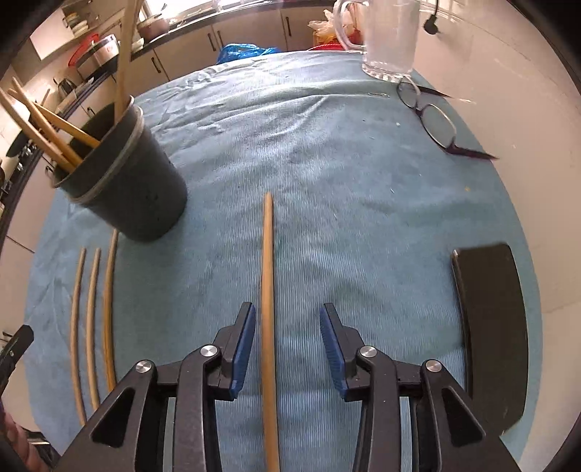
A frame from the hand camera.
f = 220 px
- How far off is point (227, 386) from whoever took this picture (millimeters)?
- 64 mm
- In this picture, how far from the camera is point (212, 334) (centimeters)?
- 13 cm
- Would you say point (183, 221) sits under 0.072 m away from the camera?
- no
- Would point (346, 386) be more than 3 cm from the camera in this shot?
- yes
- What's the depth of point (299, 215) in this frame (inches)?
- 6 in
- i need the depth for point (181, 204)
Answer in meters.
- 0.17 m
